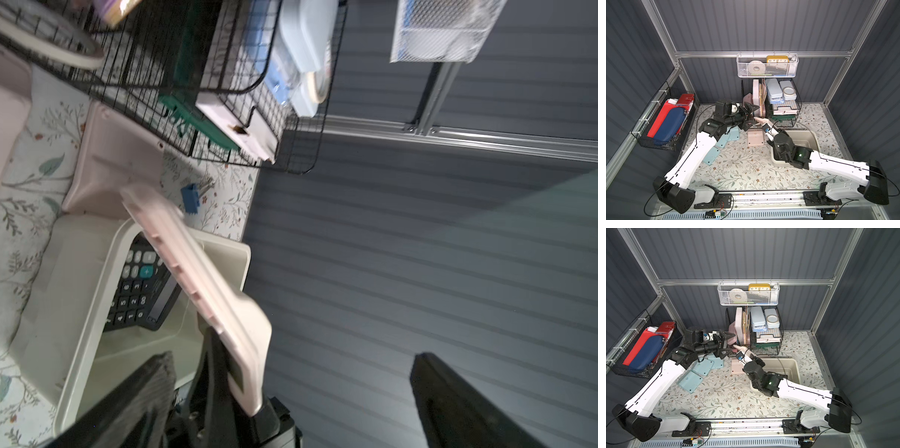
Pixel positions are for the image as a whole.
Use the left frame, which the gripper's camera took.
sensor-to-black calculator at pixel (140, 286) distance (cm) ... 39
the surface at (523, 100) observed depth (cm) ... 56
closer to camera (the surface at (454, 152) vs the surface at (228, 49)) ... surface at (228, 49)
the surface at (299, 262) z distance from camera (cm) ... 77
which nearer the surface at (158, 149) vs the surface at (308, 282) ... surface at (158, 149)
depth reading for the surface at (363, 295) (cm) ... 72
